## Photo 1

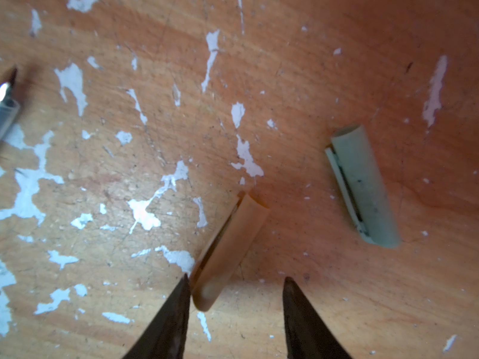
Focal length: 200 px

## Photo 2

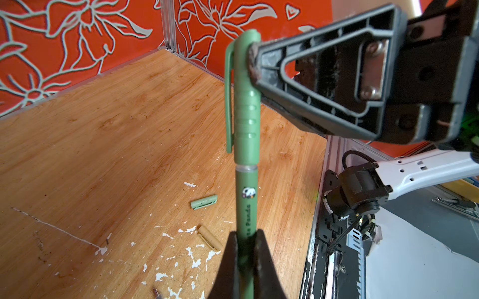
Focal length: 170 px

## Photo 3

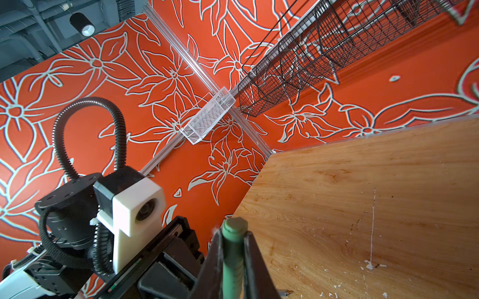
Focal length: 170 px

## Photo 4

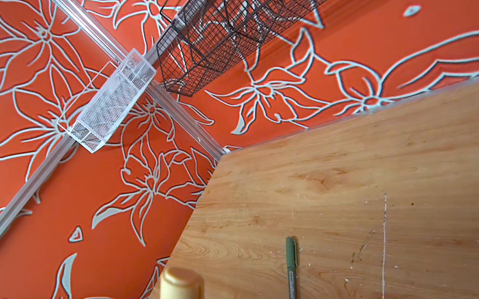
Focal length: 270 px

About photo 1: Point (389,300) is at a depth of 12 centimetres.
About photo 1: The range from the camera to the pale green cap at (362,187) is 9 centimetres.
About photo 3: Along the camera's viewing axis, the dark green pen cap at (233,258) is 8 centimetres out.
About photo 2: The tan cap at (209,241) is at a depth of 33 centimetres.
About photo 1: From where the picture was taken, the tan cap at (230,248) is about 9 centimetres away.
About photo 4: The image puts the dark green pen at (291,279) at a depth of 46 centimetres.
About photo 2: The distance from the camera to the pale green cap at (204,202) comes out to 36 centimetres.
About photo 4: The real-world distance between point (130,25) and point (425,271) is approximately 78 centimetres.
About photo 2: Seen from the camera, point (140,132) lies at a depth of 43 centimetres.
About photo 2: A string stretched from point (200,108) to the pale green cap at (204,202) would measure 28 centimetres.
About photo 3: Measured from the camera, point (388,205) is 36 centimetres away.
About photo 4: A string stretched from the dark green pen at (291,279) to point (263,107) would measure 44 centimetres.
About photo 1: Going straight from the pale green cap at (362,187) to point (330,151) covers 2 centimetres.
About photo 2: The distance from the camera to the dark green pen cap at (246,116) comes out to 7 centimetres.
